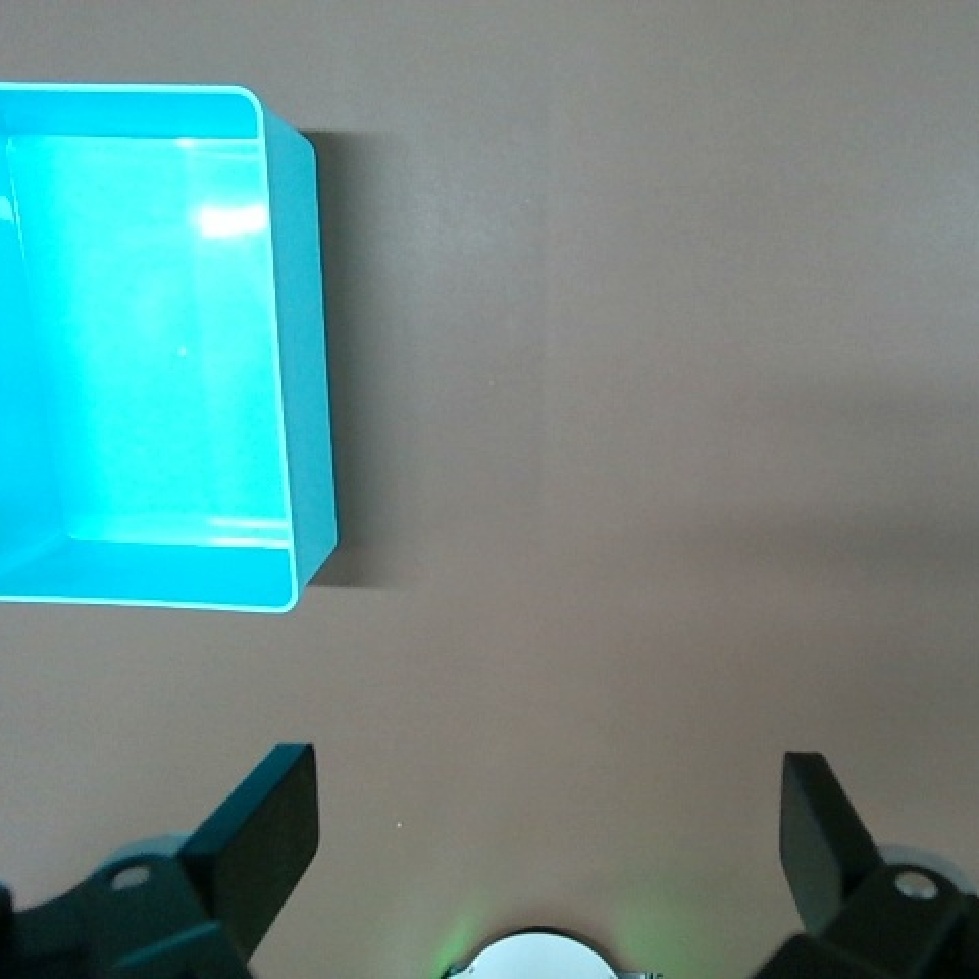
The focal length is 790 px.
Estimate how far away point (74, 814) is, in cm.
68.3
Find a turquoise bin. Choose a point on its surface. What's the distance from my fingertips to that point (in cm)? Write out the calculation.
Where the fingertips would meet: at (550, 797), depth ≈ 16.4 cm
Turquoise bin: at (306, 347), depth ≈ 55.0 cm
Forward = object depth − fingertip depth = 55.0 − 16.4 = 38.6 cm
Right of the fingertips ≈ -19.4 cm
Down from the fingertips ≈ -16.7 cm
Straight-line distance = √(forward² + right² + down²) = √(38.6² + (-19.4)² + (-16.7)²) = 46.3 cm
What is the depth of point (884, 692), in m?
0.627
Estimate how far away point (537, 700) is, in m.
0.640
